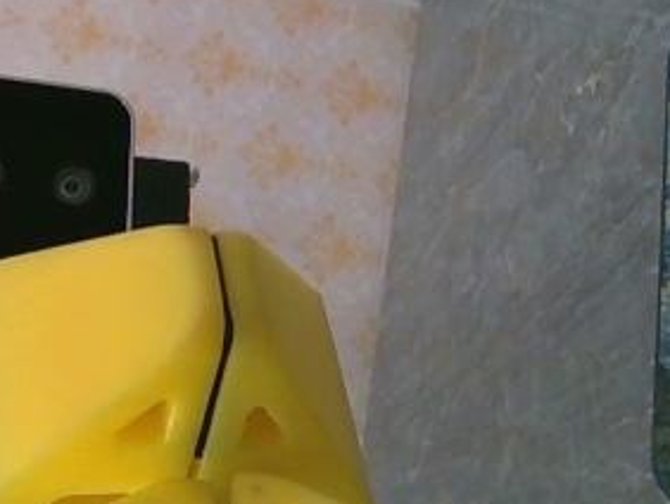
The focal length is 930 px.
Pick the nearer of the point at [77, 77] and the point at [564, 443]. -> point at [564, 443]
Estimate the distance between the camera and the point at [450, 490]. In centimetres, please. Leave out the unit. -> 54.3
Relative to the camera, is the point at [77, 146] farther off than the point at [426, 143]? Answer yes or no. -> no
What is the true 3D distance from the point at [77, 77] to the point at [450, 490]? In centimetres, please. Leave out the unit. -> 45.4
Depth estimate for the point at [312, 231], please. In centimetres, please. Leave out the unit. -> 79.8
